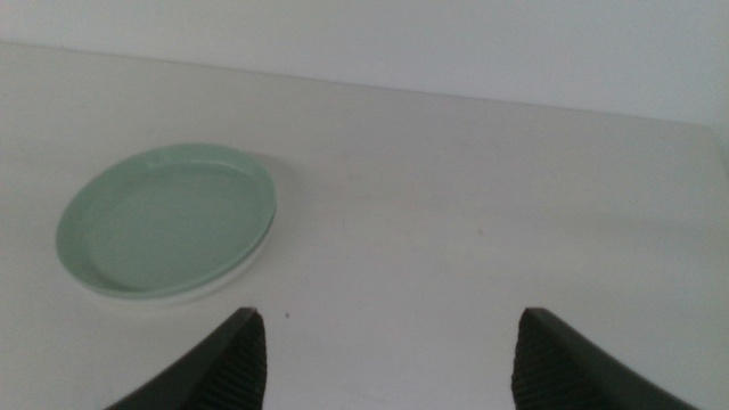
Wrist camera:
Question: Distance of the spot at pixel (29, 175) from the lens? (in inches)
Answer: 20.4 in

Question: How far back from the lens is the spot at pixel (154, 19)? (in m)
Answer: 0.657 m

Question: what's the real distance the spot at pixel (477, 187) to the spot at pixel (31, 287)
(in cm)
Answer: 40.1 cm

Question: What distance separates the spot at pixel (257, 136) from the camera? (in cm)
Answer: 56.3 cm

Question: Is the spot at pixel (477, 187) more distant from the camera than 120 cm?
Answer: No

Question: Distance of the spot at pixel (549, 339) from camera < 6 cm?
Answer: No

